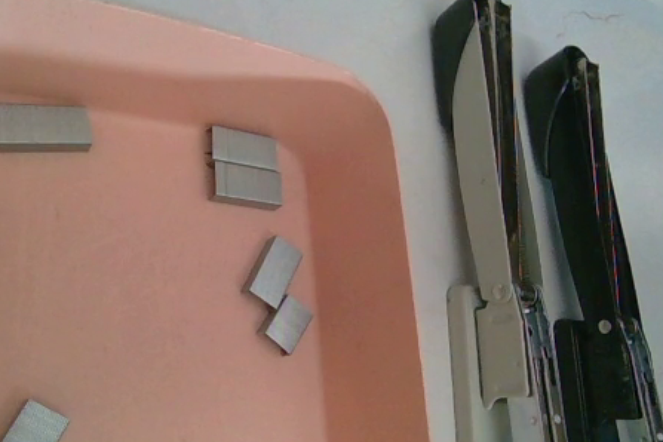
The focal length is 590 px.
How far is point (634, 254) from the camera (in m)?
0.332
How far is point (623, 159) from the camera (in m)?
0.348
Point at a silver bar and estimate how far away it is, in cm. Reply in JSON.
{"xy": [22, 129], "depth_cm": 16.5}
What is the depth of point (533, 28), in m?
0.326
